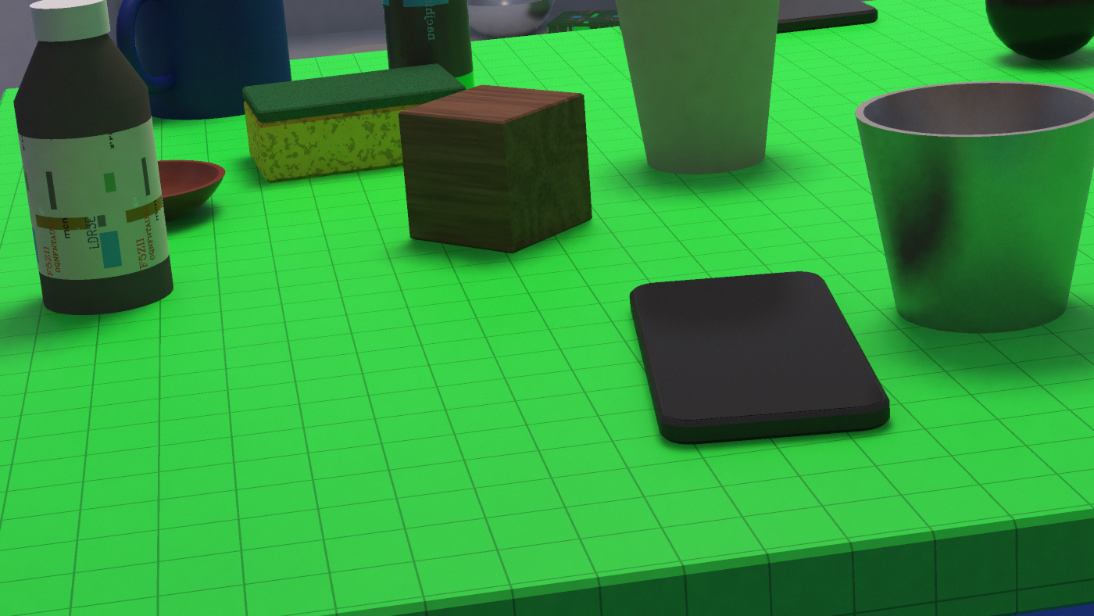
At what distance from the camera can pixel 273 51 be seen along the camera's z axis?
1.218 meters

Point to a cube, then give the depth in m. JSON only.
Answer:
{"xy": [496, 167], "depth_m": 0.894}

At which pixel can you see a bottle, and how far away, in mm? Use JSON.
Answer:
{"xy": [90, 166], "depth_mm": 844}

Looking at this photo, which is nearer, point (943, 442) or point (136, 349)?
point (943, 442)

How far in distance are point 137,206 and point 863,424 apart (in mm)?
329

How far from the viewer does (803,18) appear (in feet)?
4.357

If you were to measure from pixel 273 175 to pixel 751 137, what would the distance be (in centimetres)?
23.5

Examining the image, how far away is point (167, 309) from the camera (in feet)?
2.831

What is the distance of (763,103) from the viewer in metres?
1.010

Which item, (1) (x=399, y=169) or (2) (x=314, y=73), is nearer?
(1) (x=399, y=169)

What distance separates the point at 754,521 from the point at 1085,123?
21.4cm

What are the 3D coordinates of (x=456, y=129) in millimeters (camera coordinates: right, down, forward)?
(-38, -75, 901)

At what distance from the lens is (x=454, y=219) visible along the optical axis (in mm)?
917

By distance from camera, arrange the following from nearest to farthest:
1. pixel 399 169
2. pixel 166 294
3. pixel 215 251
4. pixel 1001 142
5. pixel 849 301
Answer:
pixel 1001 142
pixel 849 301
pixel 166 294
pixel 215 251
pixel 399 169

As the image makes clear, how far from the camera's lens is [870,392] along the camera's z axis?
69.1 cm

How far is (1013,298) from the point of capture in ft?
2.483

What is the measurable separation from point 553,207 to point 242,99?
13.57 inches

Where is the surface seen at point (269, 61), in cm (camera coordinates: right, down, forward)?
(-15.8, -14.0, 121.5)

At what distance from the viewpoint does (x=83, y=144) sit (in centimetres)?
84.1
